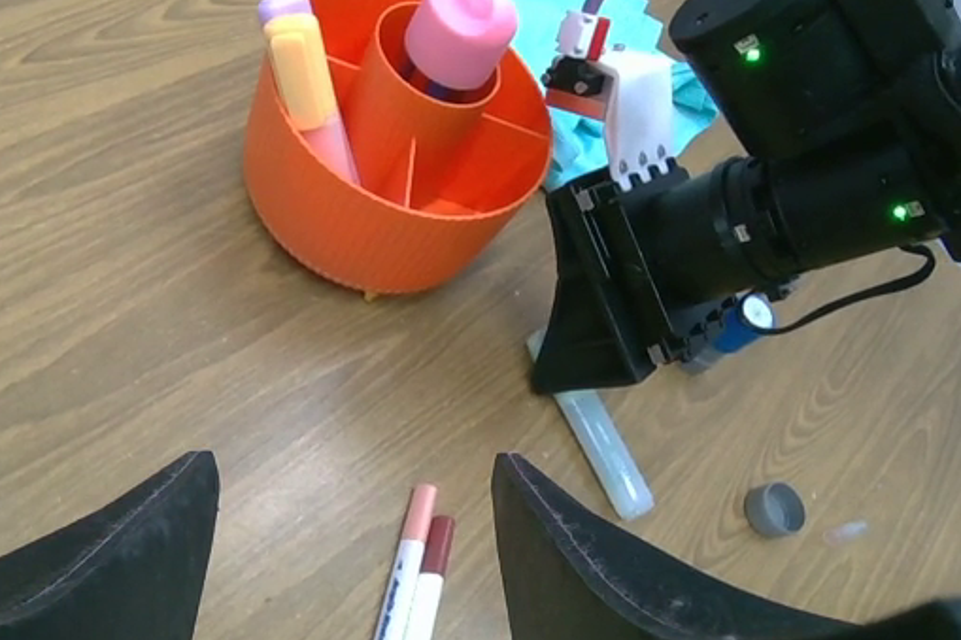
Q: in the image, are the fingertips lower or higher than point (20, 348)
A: The fingertips are lower in the image.
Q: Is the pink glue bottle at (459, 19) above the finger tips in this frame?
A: Yes.
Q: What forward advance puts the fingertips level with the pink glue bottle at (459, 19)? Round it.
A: 9 in in the pointing direction.
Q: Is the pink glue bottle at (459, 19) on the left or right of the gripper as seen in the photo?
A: From what I can see, right.
